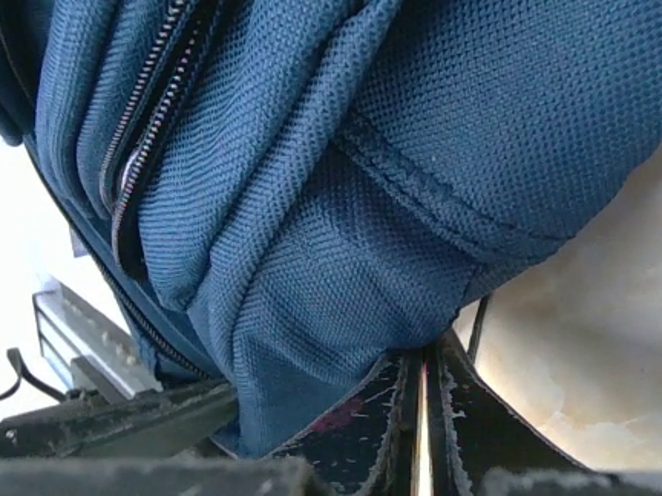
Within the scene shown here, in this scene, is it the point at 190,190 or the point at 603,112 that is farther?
the point at 190,190

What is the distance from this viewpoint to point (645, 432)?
0.116 metres

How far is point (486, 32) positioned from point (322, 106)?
2.5 cm

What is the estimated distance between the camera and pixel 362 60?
0.091 metres

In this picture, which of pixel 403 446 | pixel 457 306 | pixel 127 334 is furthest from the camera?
pixel 127 334

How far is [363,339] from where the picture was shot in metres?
0.121

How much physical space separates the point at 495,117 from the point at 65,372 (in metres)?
0.643

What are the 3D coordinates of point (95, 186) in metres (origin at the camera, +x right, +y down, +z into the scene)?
(-0.045, -0.012, 0.139)

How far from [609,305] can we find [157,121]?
0.286 ft

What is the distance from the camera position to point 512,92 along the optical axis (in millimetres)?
88

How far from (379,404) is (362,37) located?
51mm

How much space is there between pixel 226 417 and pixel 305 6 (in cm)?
12.7

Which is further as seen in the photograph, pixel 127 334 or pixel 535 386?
pixel 127 334

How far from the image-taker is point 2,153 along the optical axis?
723mm

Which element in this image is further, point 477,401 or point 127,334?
point 127,334

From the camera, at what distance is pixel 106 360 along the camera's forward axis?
522 millimetres

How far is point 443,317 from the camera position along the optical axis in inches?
4.44

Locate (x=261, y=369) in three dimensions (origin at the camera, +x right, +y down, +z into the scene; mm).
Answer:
(-14, 26, 145)

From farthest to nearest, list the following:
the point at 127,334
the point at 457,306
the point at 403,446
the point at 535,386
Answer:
the point at 127,334 > the point at 535,386 > the point at 457,306 > the point at 403,446

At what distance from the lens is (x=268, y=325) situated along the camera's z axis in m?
0.129

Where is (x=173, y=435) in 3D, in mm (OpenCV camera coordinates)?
(-40, 49, 182)

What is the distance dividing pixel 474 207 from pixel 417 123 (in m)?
0.015

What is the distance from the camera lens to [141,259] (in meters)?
0.146
